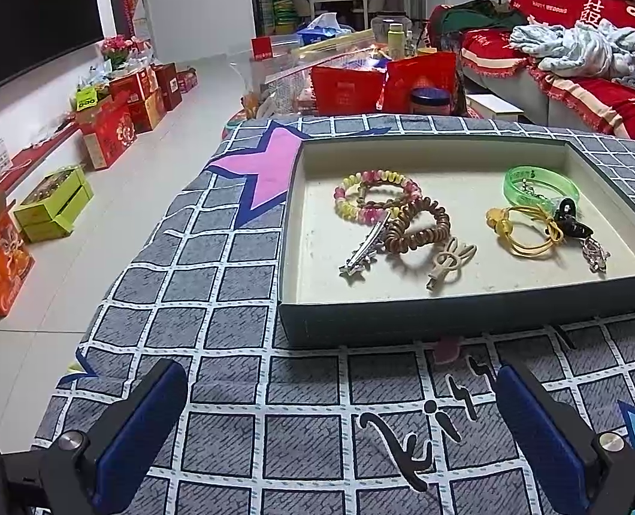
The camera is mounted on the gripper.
Guess how far point x=343, y=163 is from the lens.
(A) 0.35 m
(B) 0.23 m

(A)

how far past point x=596, y=438 is point x=97, y=168, depth-wise
(A) 3.45 m
(B) 1.82 m

(B)

Tell me by how much point x=555, y=109 is farther from the camera than point x=168, y=240.
(A) 0.51 m
(B) 1.78 m
(C) 0.96 m
(D) 3.31 m

(C)

camera to point x=159, y=157 distance pls
(A) 1.89 m
(B) 0.99 m
(C) 0.52 m

(A)

Estimate depth: point x=59, y=125.
(A) 0.81 m
(B) 1.74 m
(C) 0.56 m
(D) 1.19 m

(B)

Q: distance between point x=97, y=168 and point x=59, y=125?
(A) 0.41 m
(B) 0.13 m
(C) 0.23 m

(A)

